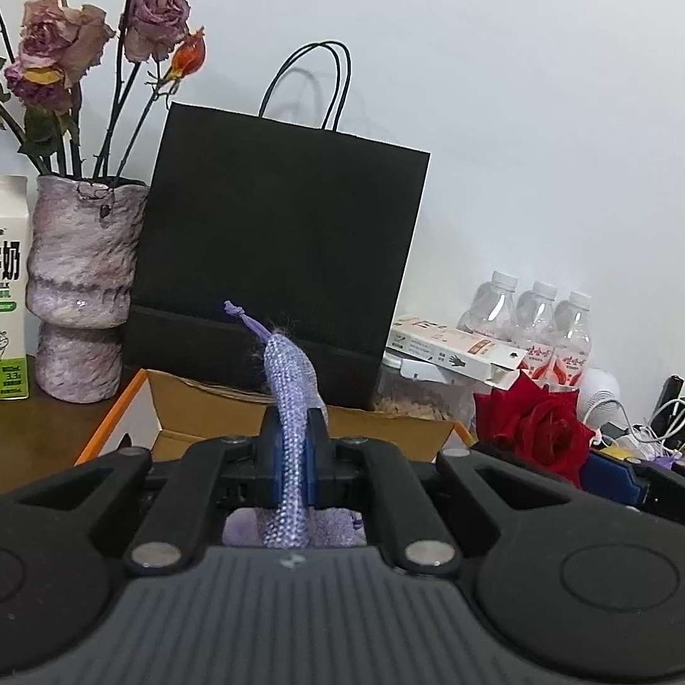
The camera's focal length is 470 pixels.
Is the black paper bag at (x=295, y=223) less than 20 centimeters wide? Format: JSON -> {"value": false}
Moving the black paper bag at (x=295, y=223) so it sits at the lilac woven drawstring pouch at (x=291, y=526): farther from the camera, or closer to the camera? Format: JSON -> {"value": "closer"}
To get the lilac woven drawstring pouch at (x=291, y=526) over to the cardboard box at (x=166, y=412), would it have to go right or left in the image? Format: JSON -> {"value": "left"}
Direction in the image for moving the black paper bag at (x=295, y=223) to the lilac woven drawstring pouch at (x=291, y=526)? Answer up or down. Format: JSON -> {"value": "down"}
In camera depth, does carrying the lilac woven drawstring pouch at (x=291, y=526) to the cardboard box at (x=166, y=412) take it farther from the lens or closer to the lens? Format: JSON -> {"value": "farther"}
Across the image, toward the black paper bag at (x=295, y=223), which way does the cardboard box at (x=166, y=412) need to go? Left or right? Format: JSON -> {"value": "right"}
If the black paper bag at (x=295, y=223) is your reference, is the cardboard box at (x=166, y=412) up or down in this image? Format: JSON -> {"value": "down"}
